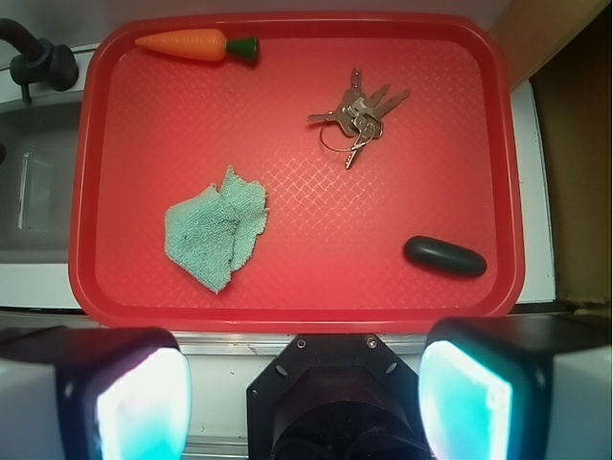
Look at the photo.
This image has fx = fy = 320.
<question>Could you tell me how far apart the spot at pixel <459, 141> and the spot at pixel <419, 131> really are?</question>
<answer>Approx. 4.1 cm</answer>
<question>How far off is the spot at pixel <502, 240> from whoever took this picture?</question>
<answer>Approx. 29.1 cm</answer>
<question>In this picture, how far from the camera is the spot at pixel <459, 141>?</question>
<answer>Approx. 30.6 cm</answer>
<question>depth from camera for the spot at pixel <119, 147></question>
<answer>Approx. 31.3 cm</answer>
